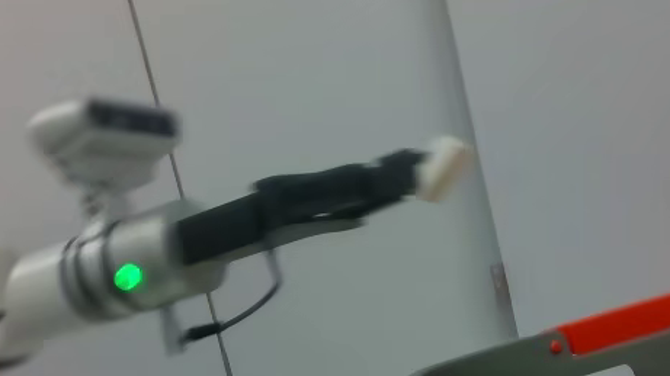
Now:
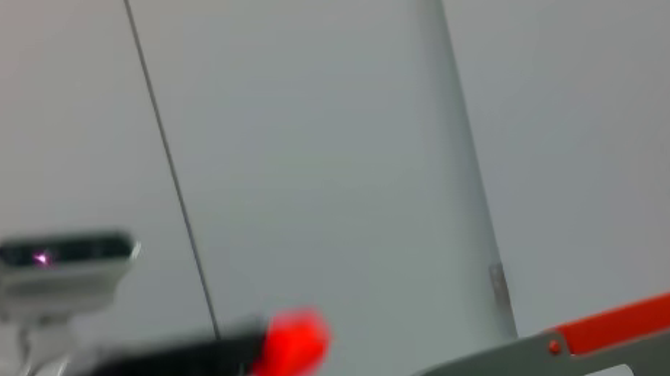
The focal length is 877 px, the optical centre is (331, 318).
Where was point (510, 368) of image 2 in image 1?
[511, 367]
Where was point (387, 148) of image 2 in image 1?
[389, 147]
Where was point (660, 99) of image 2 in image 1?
[663, 99]
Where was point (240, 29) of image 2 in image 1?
[243, 27]
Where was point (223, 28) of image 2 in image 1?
[225, 25]
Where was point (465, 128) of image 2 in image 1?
[467, 127]
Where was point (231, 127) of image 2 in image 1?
[233, 124]
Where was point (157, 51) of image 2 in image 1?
[160, 48]
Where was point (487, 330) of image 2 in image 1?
[488, 330]
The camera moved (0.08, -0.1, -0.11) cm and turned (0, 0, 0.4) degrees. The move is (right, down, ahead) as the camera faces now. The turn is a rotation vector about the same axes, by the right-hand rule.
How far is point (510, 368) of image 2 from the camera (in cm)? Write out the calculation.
Match in image 1: (511, 367)
Lens distortion: small
Without the rotation = (511, 367) rotated by (0, 0, -0.4) degrees = (511, 366)
Shift in y = 366 - 368 = -2 px, too small to triangulate
Estimated depth: about 60.2 cm
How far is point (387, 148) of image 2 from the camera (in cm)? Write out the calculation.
Match in image 1: (389, 147)
Lens distortion: small
Without the rotation = (389, 147) rotated by (0, 0, -0.4) degrees = (388, 147)
Shift in x = 388 - 387 = 1 px, too small to triangulate
Estimated depth: about 88.8 cm
